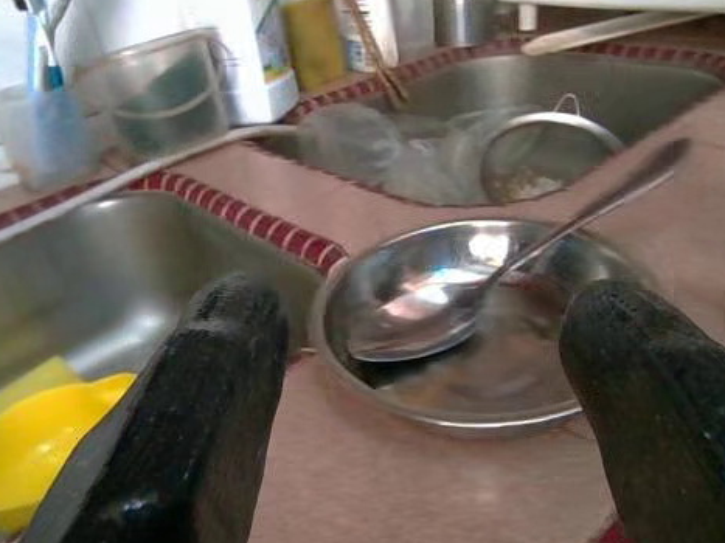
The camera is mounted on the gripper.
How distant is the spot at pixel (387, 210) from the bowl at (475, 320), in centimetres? 13.9 cm
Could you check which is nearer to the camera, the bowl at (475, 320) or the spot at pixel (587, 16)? The bowl at (475, 320)
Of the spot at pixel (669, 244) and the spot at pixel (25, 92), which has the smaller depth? The spot at pixel (669, 244)
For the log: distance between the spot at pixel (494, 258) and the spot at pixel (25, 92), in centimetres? 41.1 cm
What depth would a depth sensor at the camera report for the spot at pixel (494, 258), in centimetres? 31.2 cm
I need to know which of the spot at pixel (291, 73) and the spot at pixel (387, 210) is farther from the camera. The spot at pixel (291, 73)
